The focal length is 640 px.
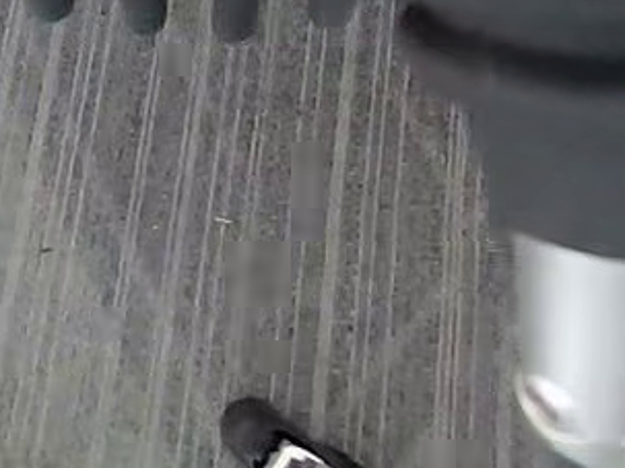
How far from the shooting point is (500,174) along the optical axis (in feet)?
0.22

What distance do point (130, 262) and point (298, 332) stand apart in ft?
0.59

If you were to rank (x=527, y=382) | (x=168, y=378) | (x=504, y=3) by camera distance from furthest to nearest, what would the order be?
(x=168, y=378) → (x=527, y=382) → (x=504, y=3)

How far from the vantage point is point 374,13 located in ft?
2.23

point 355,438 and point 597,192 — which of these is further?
point 355,438

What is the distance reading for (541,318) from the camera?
0.08 meters

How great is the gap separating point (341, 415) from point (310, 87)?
1.073ft

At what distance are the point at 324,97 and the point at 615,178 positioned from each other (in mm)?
619

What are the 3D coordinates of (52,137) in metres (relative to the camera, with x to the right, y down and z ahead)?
(-0.272, -0.102, 0.643)

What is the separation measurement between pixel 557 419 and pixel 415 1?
62mm

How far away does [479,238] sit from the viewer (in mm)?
657

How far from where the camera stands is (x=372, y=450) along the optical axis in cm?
62.4

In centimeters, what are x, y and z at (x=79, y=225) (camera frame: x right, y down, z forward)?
(-23.7, -0.8, 63.3)

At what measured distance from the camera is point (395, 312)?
2.105 ft

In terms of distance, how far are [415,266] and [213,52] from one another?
0.30 m

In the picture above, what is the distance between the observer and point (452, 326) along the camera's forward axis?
25.34 inches

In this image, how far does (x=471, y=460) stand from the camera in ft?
2.06

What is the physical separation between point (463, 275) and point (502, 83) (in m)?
0.61

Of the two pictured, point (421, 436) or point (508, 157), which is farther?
point (421, 436)

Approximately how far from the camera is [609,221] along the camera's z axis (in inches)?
2.61

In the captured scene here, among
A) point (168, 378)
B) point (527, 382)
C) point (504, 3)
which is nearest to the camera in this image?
point (504, 3)

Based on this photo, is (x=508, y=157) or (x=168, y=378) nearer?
(x=508, y=157)

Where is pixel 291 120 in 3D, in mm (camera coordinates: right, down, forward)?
(-21, -119, 660)
